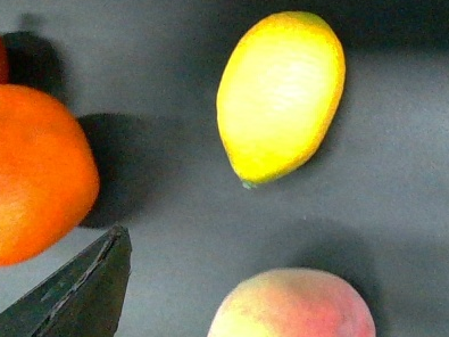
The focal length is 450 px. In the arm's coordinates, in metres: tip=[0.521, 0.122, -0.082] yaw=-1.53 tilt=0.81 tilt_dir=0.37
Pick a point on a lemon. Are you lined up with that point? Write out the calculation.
Lemon: at (282, 80)
Going straight down, the gripper lands at: (375, 249)
Gap right in the picture ≈ -0.032 m
Gap up in the picture ≈ 0.071 m
Picture right, in the arm's axes = (cos(yaw), sin(yaw)) = (cos(-1.53), sin(-1.53)) = (0.041, -0.999)
Picture up, in the arm's axes = (-sin(yaw), cos(yaw)) = (0.999, 0.041)
Move = gap right × picture right + gap up × picture up = -0.032 × (0.041, -0.999) + 0.071 × (0.999, 0.041) = (0.070, 0.035) m
New position = tip + move = (0.521, 0.122) + (0.070, 0.035) = (0.591, 0.157) m
Distance to move = √(0.070² + 0.035²) = 0.078 m
Lined up (within 0.02 m)? 0.078 ≥ 0.02, so no
